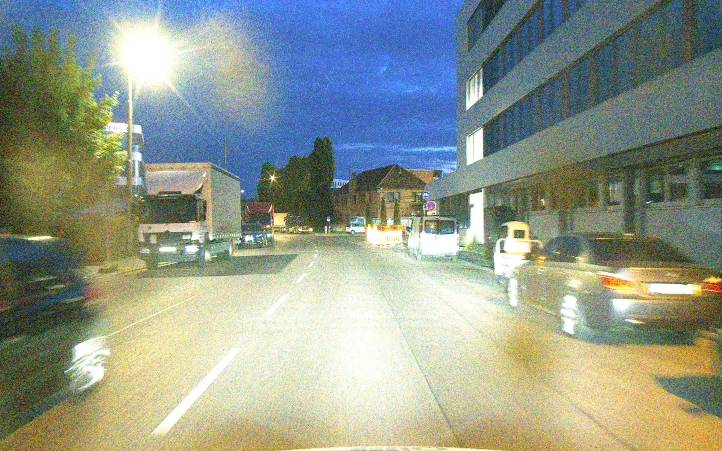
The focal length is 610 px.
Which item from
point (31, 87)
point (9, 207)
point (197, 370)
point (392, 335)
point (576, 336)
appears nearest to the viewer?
point (197, 370)

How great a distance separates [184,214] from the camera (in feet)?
77.4

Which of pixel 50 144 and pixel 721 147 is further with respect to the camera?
pixel 50 144

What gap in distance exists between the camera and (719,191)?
49.3 ft

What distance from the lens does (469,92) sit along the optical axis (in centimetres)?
3962

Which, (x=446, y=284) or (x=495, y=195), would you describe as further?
(x=495, y=195)

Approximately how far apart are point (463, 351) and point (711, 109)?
9640mm

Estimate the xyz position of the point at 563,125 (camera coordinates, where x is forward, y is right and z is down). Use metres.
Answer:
(22.47, 7.27, -3.40)

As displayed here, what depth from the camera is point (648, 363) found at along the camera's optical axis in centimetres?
701

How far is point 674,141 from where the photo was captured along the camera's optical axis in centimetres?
1532

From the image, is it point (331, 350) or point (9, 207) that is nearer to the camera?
point (331, 350)

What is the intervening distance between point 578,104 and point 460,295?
416 inches

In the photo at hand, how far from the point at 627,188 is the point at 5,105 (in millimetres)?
22989

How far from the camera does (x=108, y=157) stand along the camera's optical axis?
2584 cm

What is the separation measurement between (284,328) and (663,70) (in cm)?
1227

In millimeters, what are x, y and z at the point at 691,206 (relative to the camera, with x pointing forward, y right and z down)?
(15950, 8520, -372)

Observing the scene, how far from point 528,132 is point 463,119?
46.7 ft

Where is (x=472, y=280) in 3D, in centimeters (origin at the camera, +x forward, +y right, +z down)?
(1810, 314, 167)

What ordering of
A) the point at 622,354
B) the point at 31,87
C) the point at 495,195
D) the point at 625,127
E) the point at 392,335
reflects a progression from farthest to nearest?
1. the point at 495,195
2. the point at 31,87
3. the point at 625,127
4. the point at 392,335
5. the point at 622,354

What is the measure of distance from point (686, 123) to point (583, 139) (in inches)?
242

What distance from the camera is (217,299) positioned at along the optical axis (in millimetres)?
13284

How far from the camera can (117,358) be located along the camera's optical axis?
612 cm

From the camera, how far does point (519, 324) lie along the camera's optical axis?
32.4 ft
